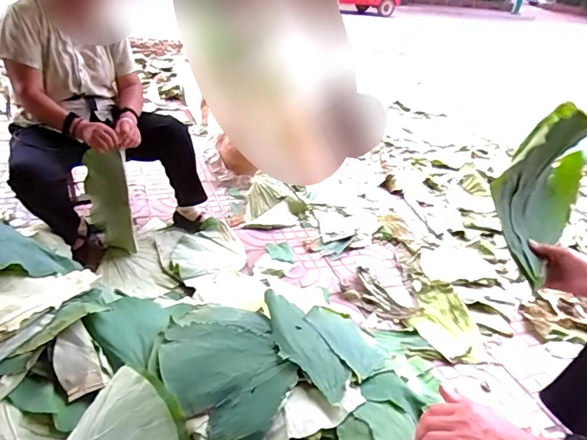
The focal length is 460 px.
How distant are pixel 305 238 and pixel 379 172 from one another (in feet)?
2.725

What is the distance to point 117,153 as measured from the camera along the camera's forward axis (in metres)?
1.496

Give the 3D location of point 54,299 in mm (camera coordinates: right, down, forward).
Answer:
(-511, 170, 954)

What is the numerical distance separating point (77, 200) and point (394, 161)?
5.522 ft

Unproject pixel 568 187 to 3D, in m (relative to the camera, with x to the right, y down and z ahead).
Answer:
(0.528, -0.063, 0.916)

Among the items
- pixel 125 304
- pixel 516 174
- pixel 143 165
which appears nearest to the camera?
pixel 516 174

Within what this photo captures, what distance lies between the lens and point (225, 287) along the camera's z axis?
1488 millimetres

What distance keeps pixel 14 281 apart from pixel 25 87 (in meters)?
0.765

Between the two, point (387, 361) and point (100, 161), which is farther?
point (100, 161)

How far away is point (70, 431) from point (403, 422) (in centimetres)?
61.4

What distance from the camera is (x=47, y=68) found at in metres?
1.459

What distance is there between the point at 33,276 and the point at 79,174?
118.3 cm

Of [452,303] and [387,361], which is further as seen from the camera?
[452,303]

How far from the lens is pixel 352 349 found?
1.053 m

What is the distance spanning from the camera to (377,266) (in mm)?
1733

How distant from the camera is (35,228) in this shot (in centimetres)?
139.2

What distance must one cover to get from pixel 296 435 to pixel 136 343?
1.320ft

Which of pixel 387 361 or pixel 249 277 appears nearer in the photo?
pixel 387 361

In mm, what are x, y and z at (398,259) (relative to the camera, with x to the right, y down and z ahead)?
(404, 153, 1798)

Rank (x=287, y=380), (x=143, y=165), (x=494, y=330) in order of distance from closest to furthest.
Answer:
(x=287, y=380) → (x=494, y=330) → (x=143, y=165)

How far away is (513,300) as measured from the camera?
1.649 m

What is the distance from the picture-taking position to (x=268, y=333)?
100.9 centimetres

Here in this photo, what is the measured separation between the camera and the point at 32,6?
146.2cm
